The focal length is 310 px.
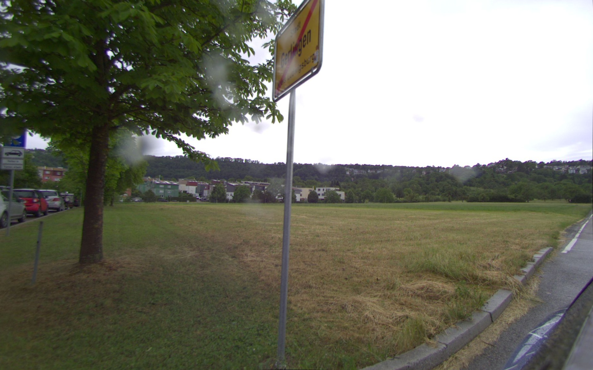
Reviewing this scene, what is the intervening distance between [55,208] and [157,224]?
46.9 ft

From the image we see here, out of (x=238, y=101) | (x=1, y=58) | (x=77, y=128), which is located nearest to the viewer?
(x=1, y=58)

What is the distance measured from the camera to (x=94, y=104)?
14.0 feet

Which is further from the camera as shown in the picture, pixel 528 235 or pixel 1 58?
pixel 528 235

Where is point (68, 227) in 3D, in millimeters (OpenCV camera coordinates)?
(-8094, 1605, 11091)

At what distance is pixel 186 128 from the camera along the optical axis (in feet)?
15.5

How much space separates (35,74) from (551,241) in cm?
1175

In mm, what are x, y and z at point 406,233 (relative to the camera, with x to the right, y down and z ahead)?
(3942, 1730, 10597)

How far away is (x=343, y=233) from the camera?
1012cm

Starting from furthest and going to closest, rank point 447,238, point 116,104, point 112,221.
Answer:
point 112,221
point 447,238
point 116,104

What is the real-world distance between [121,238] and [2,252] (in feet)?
7.79

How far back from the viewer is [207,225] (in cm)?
1229

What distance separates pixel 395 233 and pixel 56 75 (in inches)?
383

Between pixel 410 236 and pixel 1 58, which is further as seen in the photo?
pixel 410 236

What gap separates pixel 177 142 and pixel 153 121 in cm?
50

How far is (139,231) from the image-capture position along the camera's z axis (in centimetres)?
1019

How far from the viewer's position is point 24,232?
962 centimetres

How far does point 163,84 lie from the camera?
2760 millimetres

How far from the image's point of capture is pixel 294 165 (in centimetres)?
257

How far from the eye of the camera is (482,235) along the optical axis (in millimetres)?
10240

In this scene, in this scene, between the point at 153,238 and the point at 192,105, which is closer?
the point at 192,105

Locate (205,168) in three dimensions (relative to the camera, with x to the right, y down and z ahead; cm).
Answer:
(-163, -24, 576)

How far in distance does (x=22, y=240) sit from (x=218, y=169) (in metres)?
6.28
